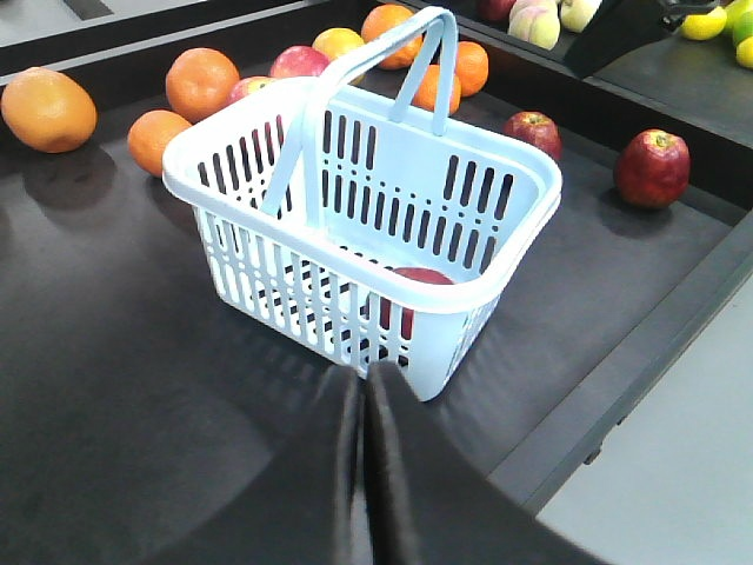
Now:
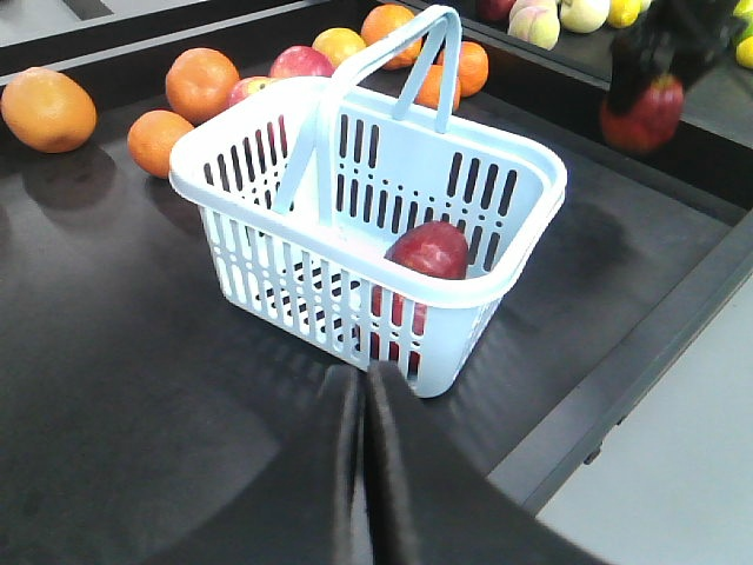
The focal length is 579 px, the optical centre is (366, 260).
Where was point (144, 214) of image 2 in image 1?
[143, 215]
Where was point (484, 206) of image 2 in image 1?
[480, 210]
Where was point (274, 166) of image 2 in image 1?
[271, 166]
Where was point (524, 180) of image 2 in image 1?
[520, 184]
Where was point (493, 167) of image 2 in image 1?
[489, 171]
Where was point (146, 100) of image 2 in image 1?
[147, 100]
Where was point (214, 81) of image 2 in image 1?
[214, 81]
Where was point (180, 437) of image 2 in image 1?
[179, 437]
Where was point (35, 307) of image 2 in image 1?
[35, 308]
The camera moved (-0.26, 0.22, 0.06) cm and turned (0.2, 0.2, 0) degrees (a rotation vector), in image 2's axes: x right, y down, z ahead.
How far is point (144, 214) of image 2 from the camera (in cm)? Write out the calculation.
In image 1: (143, 215)
Lens distortion: small
Corrected for the turn = (143, 215) rotated by (-0.2, -0.2, 0) degrees = (141, 217)
Parallax in x = 141 − 144 = -3 px, too small to triangulate
Depth by eye ≈ 62.5 cm
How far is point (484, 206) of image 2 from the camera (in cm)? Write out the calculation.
In image 1: (480, 210)
Lens distortion: small
Corrected for the turn = (480, 210) rotated by (-0.2, -0.2, 0) degrees = (478, 212)
Parallax in x = 478 − 484 = -6 px, too small to triangulate
Depth by eye ≈ 51.7 cm
